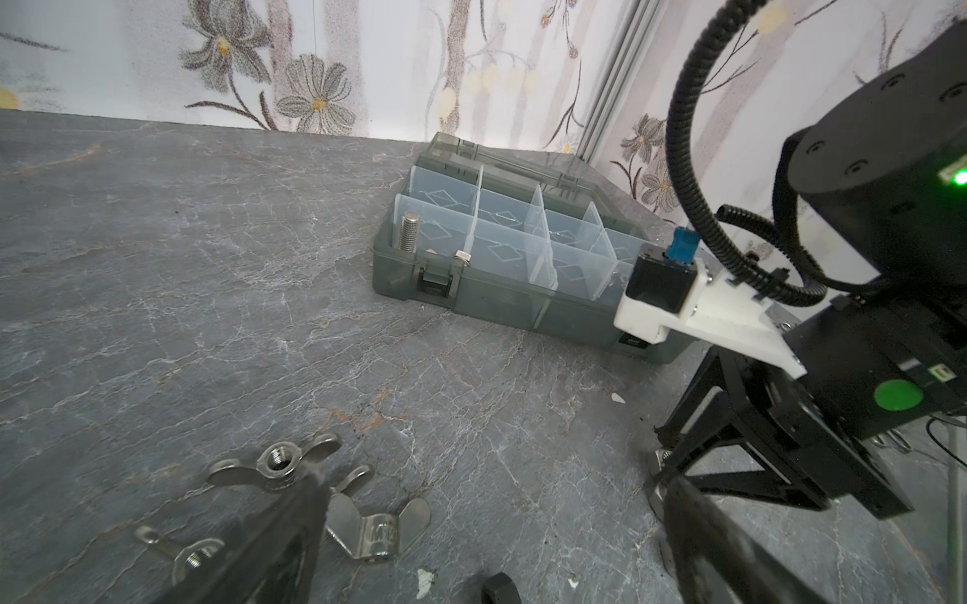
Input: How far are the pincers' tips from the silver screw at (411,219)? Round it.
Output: 9 in
